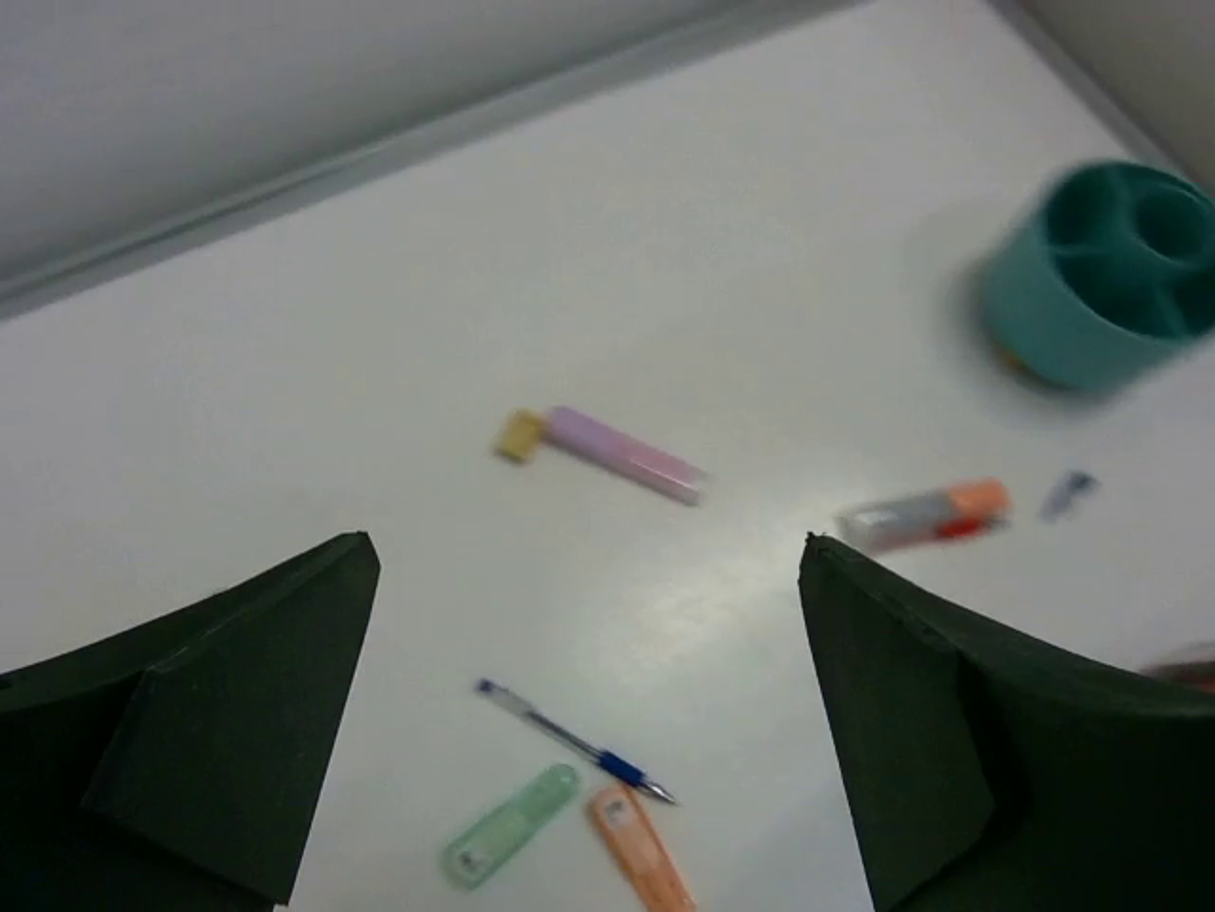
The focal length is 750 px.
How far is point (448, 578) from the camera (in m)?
0.477
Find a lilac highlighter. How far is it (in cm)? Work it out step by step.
Position in the image: (576, 432)
Opposite edges: (545, 418), (702, 492)
Size in pixels = sqrt((702 - 545)**2 + (492 - 418)**2) = 174 px
Physical size ~ 11.8 cm
Distance = focal length * physical size / size in pixels = 750 * 11.8 / 174 = 50.9 cm
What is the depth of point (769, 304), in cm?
56.7
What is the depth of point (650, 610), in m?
0.479
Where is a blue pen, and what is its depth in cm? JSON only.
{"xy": [614, 764], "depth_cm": 44.0}
